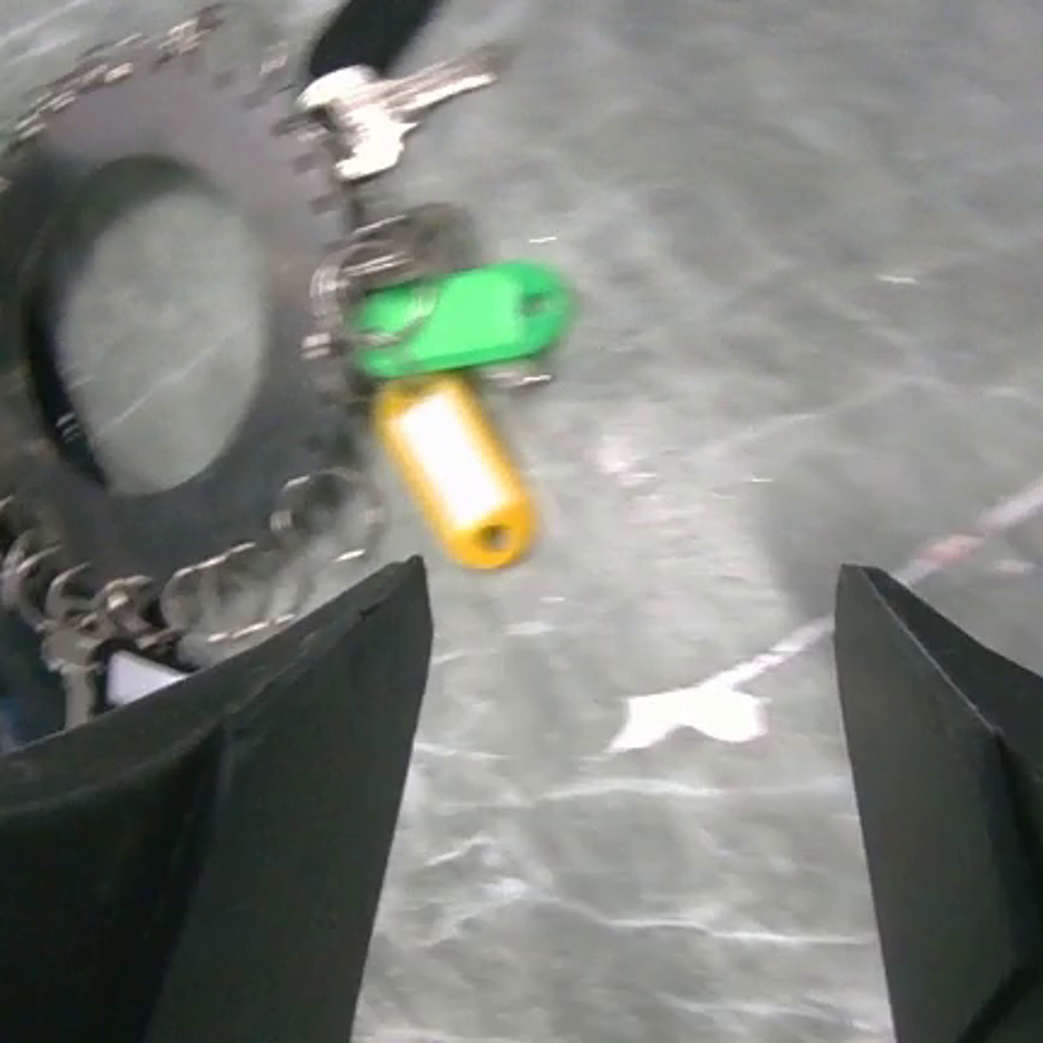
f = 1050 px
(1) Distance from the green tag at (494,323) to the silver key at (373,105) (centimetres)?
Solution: 6.9
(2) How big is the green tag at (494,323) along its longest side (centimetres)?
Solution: 4.5
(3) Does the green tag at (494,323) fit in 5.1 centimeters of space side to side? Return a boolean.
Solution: true
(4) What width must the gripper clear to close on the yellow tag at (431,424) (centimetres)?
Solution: 2.3
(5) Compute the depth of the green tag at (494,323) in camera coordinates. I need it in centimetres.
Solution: 23.0
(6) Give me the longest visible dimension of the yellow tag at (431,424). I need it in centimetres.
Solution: 4.8
